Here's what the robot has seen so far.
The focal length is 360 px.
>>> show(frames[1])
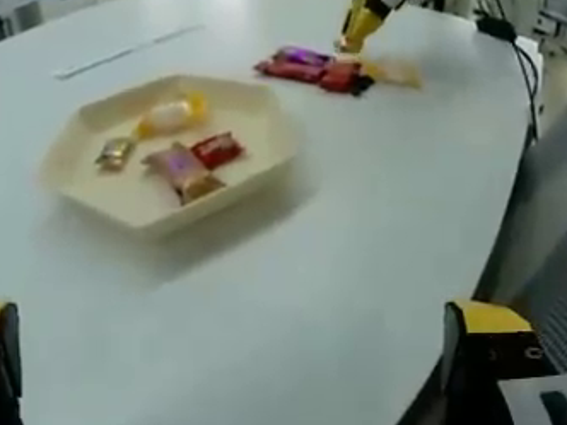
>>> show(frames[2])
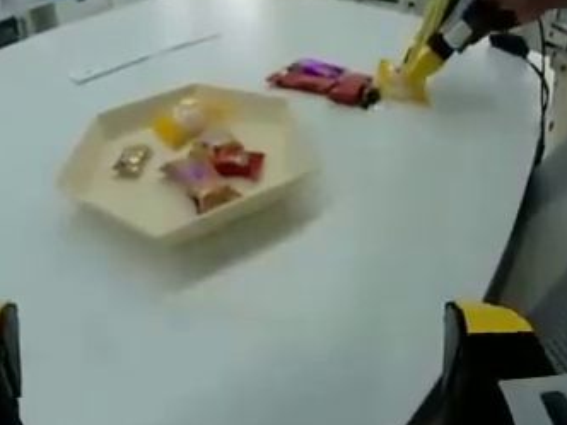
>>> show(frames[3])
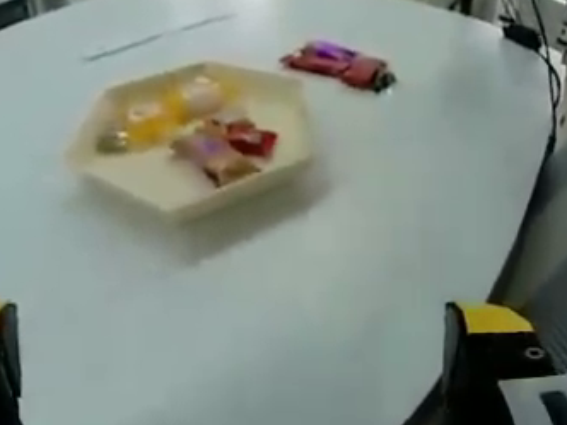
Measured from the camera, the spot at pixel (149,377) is 16.3 cm away.
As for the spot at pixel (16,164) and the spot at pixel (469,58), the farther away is the spot at pixel (469,58).
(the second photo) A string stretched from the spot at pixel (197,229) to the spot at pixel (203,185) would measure 3.6 cm.
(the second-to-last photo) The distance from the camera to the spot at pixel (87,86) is 46.1 cm.
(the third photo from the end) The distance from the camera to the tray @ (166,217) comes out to 21.6 cm.
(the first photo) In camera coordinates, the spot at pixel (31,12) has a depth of 172.2 cm.
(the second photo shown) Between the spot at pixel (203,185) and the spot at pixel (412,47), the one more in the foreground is the spot at pixel (203,185).
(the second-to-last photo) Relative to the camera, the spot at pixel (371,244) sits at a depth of 24.5 cm.
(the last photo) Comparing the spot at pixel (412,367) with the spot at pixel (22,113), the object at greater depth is the spot at pixel (22,113).
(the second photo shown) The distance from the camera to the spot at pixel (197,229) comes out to 23.5 cm.
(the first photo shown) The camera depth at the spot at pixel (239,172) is 27.7 cm.
